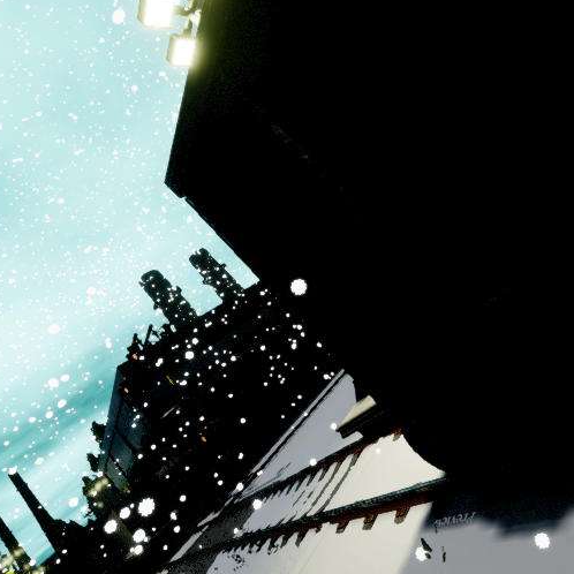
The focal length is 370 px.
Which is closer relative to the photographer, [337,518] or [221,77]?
[221,77]

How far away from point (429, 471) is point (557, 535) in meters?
2.49

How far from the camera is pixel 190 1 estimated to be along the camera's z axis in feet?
26.9

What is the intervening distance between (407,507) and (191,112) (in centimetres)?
535

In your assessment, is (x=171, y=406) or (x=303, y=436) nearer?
(x=303, y=436)

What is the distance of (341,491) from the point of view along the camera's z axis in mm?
7696

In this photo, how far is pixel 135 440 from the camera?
3211 centimetres

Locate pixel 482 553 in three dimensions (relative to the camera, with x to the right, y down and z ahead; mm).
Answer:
(1730, 2342, 3215)

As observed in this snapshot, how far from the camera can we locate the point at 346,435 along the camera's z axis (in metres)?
4.40

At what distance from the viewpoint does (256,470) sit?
71.6ft

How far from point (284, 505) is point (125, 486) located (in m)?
39.8

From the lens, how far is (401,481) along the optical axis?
18.4ft

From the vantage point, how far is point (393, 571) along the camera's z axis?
408cm

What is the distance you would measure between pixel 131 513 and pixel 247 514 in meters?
10.7

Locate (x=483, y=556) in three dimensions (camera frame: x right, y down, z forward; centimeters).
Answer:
(172, 234, 318)

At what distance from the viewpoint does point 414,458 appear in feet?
19.3

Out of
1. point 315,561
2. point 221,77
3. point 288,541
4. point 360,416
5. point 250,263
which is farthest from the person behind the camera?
point 288,541

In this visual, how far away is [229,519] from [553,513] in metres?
16.6

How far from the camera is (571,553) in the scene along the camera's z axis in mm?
2529

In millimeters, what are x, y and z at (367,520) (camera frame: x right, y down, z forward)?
(1192, 3383, 5434)

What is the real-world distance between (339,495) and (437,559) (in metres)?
4.30

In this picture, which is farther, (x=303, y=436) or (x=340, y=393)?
(x=340, y=393)

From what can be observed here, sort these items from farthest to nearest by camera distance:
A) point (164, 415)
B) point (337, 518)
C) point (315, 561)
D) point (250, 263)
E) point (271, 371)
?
point (271, 371), point (164, 415), point (337, 518), point (315, 561), point (250, 263)
